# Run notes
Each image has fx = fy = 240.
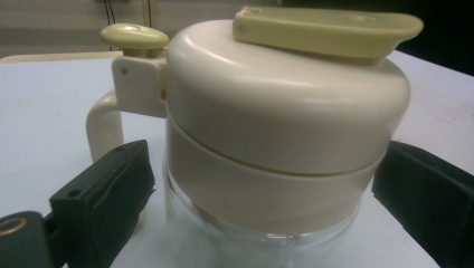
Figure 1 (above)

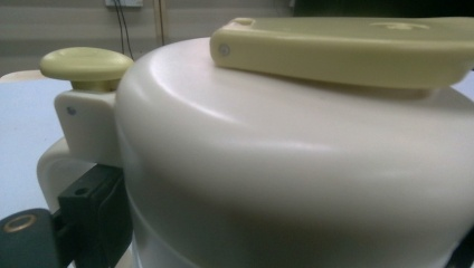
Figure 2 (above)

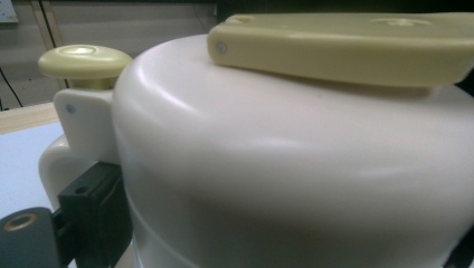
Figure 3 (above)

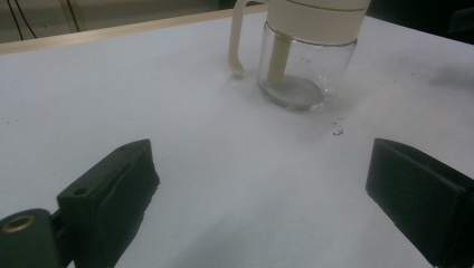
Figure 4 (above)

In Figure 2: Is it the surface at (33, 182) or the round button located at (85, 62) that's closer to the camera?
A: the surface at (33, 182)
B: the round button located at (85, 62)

B

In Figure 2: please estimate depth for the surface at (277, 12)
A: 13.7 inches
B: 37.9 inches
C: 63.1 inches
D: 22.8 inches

C

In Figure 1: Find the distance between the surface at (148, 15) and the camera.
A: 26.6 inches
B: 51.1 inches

B

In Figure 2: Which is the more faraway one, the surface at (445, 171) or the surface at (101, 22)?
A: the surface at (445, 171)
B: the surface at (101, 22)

B

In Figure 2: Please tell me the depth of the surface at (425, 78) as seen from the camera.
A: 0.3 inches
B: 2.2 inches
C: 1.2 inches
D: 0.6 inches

B

